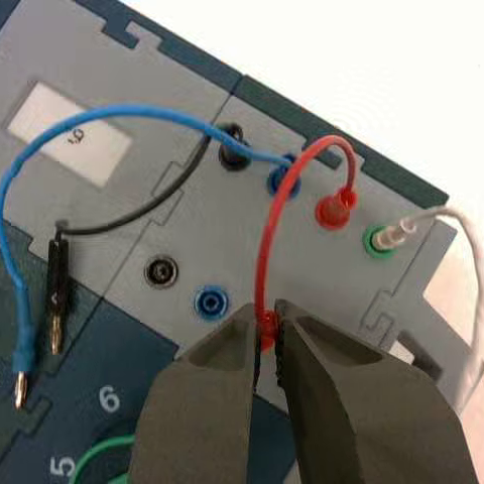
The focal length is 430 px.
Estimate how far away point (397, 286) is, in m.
0.17
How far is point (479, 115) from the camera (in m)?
0.27
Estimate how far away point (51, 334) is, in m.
0.17
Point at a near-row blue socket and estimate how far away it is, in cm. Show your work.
Location: (211, 297)
Endpoints: (211, 285), (211, 320)
Size in pixels = 320 - 285 = 35 px
Actual size: about 1.4 cm
Distance = focal length * actual size / size in pixels = 430 * 1.4 / 35 = 17.2 cm
